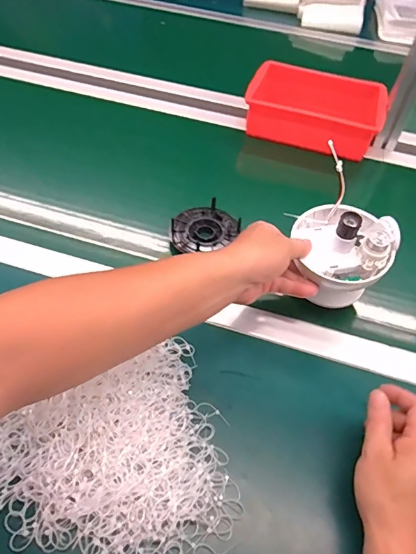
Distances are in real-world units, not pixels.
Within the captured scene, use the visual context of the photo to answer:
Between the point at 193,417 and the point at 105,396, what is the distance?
0.304ft

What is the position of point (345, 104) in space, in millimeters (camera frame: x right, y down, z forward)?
(279, -349, 822)

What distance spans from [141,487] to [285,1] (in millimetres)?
1296

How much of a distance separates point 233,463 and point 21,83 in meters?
0.930

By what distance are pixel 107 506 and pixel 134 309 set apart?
17.5cm

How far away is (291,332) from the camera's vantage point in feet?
1.742

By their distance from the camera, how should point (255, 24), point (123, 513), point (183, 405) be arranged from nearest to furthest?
point (123, 513), point (183, 405), point (255, 24)

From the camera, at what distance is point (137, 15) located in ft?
4.094

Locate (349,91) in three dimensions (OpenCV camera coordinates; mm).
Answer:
(281, -368, 808)

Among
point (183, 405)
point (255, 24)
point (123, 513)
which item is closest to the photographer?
point (123, 513)

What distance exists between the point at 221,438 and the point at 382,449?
0.153m

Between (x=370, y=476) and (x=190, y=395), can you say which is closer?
(x=370, y=476)

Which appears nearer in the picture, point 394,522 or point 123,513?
point 394,522

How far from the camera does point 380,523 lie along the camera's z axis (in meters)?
0.329

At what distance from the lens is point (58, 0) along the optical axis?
126.8cm

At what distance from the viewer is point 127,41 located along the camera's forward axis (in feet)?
4.216

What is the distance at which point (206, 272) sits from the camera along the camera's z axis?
1.246 feet

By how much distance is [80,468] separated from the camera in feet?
1.212

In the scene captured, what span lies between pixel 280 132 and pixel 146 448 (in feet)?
1.986

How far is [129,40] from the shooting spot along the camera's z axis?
1.284m

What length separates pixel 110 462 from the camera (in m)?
0.372

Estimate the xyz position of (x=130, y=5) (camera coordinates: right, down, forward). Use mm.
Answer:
(-236, -831, 1243)
